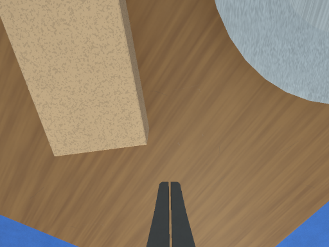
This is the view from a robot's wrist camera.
Question: Could you work out the distance between the box at pixel x=80, y=71 and the surface at x=246, y=27 in cm? Format: JSON
Answer: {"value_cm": 12}

Question: distance the surface at x=214, y=108 and the surface at x=248, y=105
(in cm) Format: JSON
Answer: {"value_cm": 3}

Question: What's farther from the viewpoint: the surface at x=230, y=63 or the box at pixel x=80, y=71? Format: JSON
Answer: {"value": "surface at x=230, y=63"}

Question: Say the depth of the surface at x=214, y=108. (in cm) Format: JSON
Answer: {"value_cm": 20}

Question: What's the additional depth of the surface at x=96, y=196 compared with the surface at x=246, y=27 in cm? Format: JSON
Answer: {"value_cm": 8}

Question: What's the camera's distance to the surface at x=254, y=45 in cm? Format: JSON
Answer: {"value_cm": 16}

Question: Quick one: depth of the surface at x=131, y=78 in cm? Format: JSON
Answer: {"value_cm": 15}

